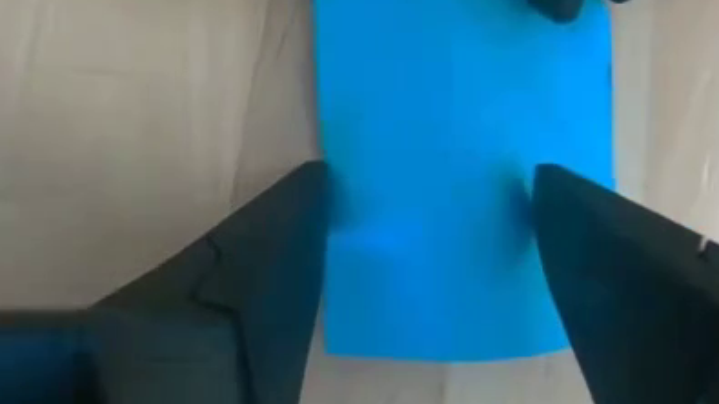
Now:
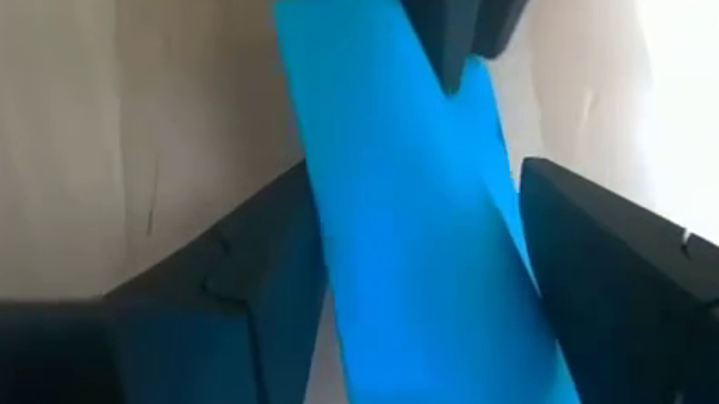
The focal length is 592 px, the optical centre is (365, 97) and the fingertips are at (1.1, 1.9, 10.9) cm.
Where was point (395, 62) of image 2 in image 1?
[467, 4]
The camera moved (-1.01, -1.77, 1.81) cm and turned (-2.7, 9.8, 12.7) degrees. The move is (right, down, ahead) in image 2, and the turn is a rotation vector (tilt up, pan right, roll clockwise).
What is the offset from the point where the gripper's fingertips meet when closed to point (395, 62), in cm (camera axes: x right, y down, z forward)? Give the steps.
Same point in image 1: (467, 4)
Lens distortion: small
Without the rotation = (467, 4) rotated by (2.7, -9.8, -12.7) degrees = (340, -32)
Parallax in y = -32 - 62 = -94 px
Pixels from centre = -32 - 97 = -129 px
Depth = (focal length * move down - pixels from centre * move ahead) / parallax = (592 * (-1.77) - (-129) * 1.81) / (-94) = (-1047.84 - (-233.49)) / (-94) = -814.35 / (-94) = 8.7 cm
Right of the camera = (x - centre x) * depth / focal length = (395 - 365) * 8.7 / 592 = 0.4 cm
Down from the camera = (y - centre y) * depth / focal length = (62 - 97) * 8.7 / 592 = -0.5 cm
From the fingertips = (right, down, depth) - fingertips = (0.4, -0.5, 8.7) - (1.1, 1.9, 10.9) = (-0.7, -2.4, -2.2) cm
Would the fingertips close on that exact spot? no
